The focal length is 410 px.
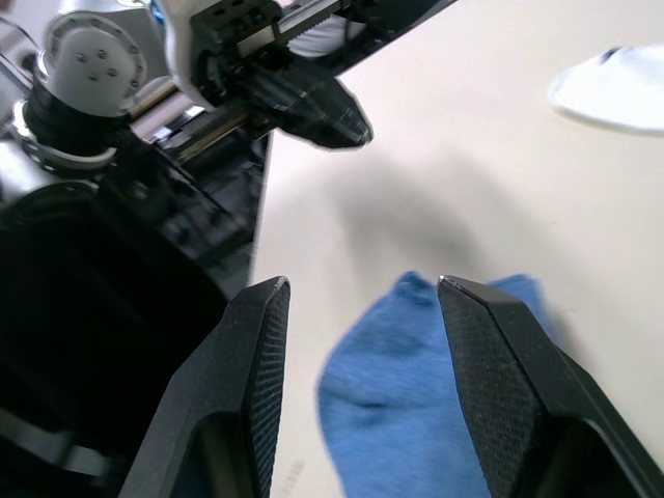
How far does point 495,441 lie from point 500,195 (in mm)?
190

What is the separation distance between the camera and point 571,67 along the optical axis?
0.280 meters

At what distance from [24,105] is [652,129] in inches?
14.57

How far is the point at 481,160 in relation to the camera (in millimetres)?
264

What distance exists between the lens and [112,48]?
0.744 feet

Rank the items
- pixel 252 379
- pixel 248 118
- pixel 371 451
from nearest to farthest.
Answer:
pixel 252 379
pixel 371 451
pixel 248 118

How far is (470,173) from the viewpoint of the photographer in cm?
26.1

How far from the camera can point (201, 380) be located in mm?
61

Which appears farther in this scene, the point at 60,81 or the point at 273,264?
the point at 273,264

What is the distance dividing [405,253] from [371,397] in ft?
0.310

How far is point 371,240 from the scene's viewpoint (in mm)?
267

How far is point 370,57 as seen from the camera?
55.7 centimetres

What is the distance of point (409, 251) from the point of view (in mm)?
239

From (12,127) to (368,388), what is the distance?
279 millimetres

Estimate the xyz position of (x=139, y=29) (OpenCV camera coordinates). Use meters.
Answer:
(-0.107, -0.122, 0.223)

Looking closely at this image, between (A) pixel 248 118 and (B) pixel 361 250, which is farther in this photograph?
(B) pixel 361 250

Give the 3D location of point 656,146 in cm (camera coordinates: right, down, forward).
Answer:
(16.4, -5.1, 20.1)

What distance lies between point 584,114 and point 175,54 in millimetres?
235

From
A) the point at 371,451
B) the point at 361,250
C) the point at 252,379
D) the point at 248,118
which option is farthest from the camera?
the point at 361,250

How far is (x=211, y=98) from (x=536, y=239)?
17.4cm

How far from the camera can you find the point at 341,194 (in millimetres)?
328

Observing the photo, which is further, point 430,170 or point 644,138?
point 430,170

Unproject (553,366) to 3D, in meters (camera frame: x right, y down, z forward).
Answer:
(0.034, 0.018, 0.061)
